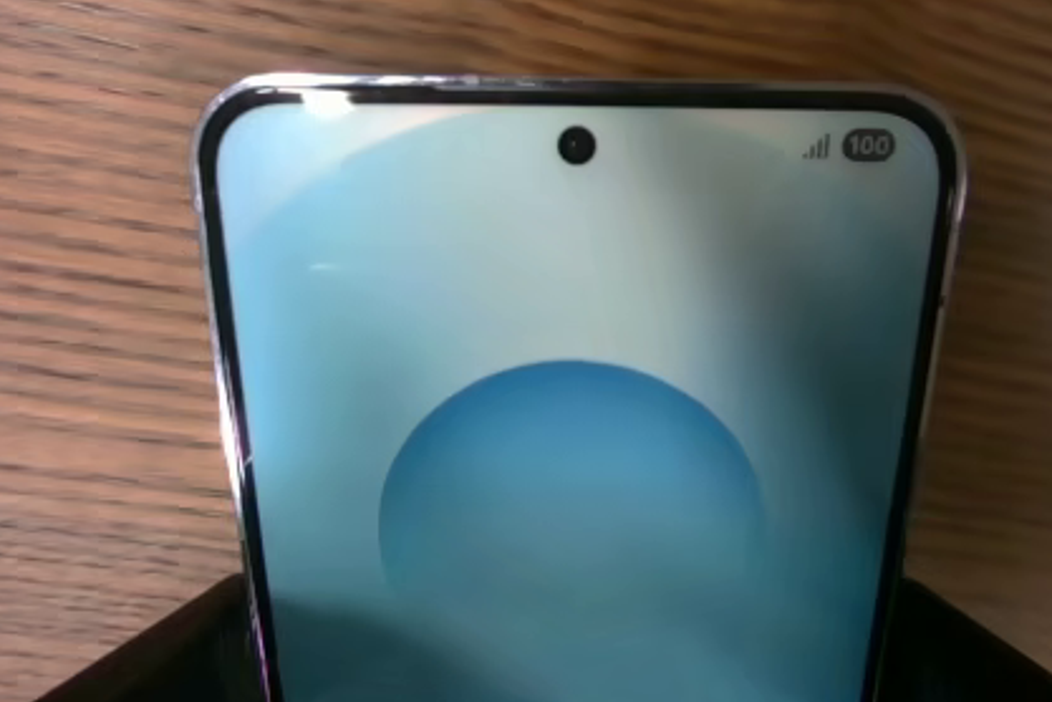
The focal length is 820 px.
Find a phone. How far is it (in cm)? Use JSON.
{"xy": [578, 289], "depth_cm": 7.5}
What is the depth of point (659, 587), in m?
0.083
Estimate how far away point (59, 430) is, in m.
0.091
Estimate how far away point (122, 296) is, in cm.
8.7
